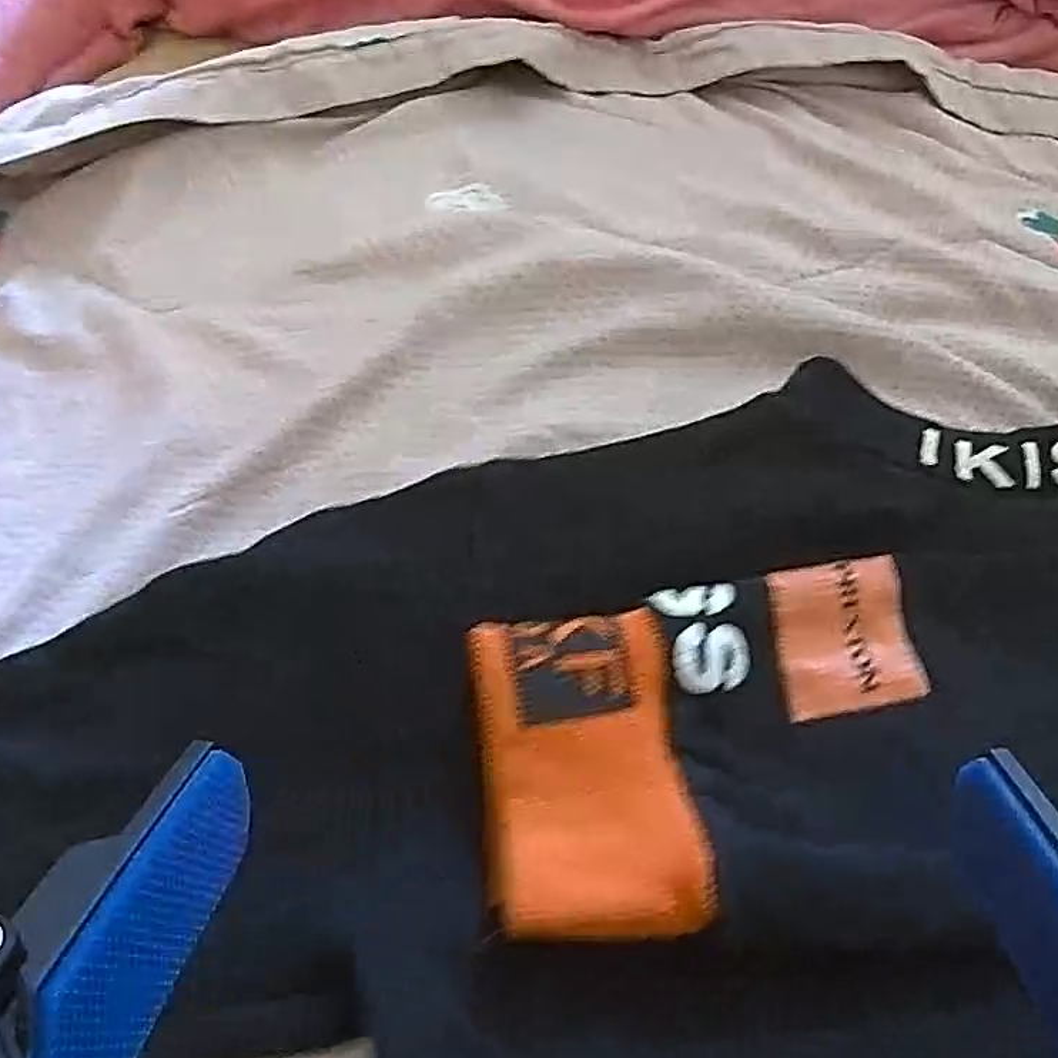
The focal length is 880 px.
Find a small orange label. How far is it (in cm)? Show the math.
Location: (840, 629)
Endpoints: (832, 562), (861, 711)
Apparent size = √((861 - 832)² + (711 - 562)²) = 152 px
True size ≈ 4.4 cm
Distance from the camera = focal length × true size / apparent size = 880 × 4.4 / 152 = 25.5 cm
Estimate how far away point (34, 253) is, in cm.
32.9
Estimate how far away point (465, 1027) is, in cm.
17.0
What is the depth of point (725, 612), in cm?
23.8
